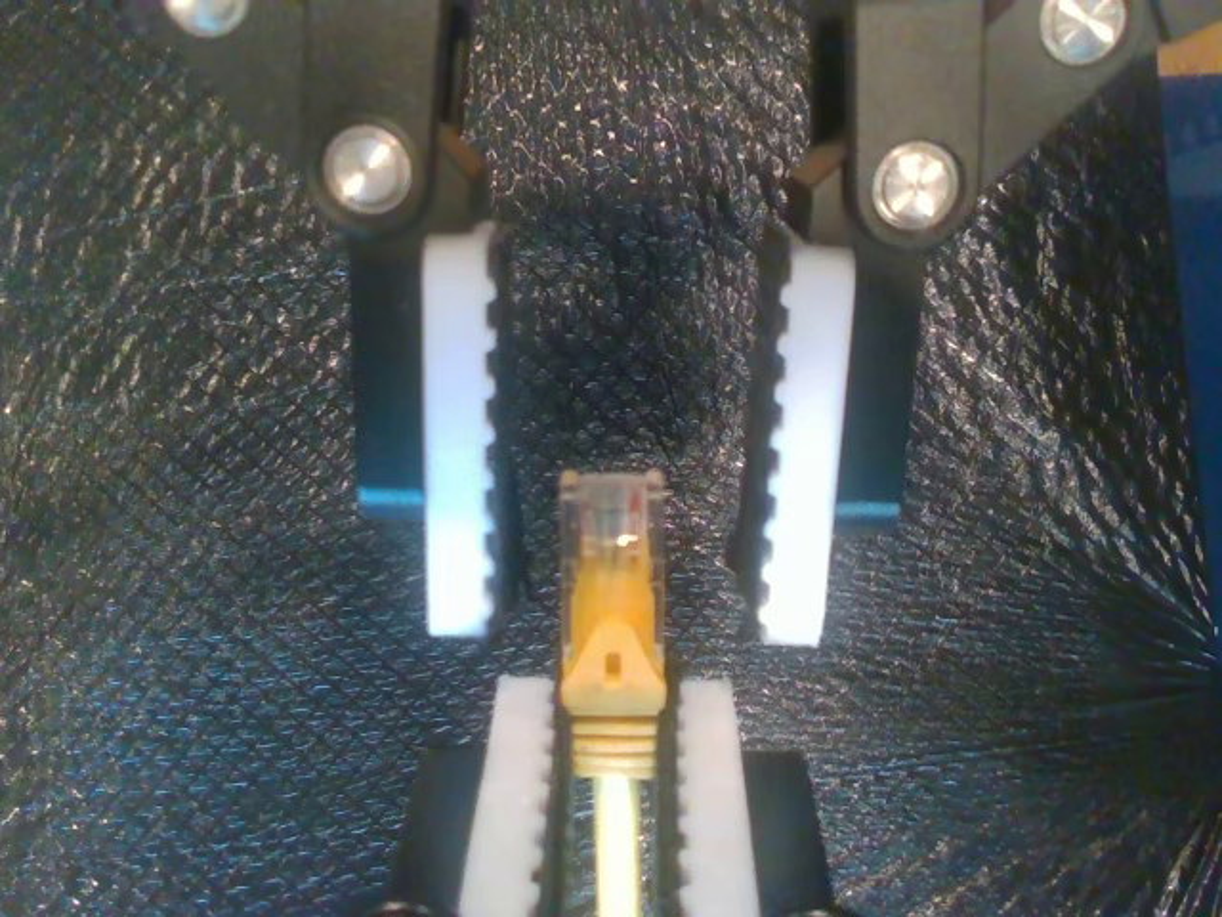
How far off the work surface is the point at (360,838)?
0.0 cm
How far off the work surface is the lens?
44.7 cm
